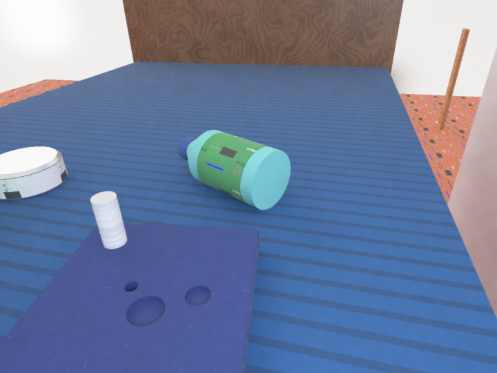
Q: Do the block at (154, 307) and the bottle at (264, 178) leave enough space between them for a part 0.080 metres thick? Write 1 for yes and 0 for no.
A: 0
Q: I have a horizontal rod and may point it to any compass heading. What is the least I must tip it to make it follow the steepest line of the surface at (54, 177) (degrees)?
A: 90
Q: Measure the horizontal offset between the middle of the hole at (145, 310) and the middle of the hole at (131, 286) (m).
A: 0.027
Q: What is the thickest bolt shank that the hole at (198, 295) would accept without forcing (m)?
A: 0.018
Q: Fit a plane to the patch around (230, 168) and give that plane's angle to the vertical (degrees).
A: 29
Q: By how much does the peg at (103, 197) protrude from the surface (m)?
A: 0.044
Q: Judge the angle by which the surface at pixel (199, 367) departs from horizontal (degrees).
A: 0
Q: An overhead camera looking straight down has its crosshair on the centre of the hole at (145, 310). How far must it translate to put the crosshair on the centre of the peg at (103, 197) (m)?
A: 0.086
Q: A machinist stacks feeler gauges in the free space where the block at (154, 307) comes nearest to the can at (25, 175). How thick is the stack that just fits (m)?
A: 0.135
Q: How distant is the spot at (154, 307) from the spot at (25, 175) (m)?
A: 0.256
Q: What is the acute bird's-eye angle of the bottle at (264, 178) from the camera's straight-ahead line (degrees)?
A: 47
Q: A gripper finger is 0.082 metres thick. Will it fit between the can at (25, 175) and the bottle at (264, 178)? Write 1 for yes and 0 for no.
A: 1
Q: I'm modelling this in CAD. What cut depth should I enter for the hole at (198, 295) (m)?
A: 0.004
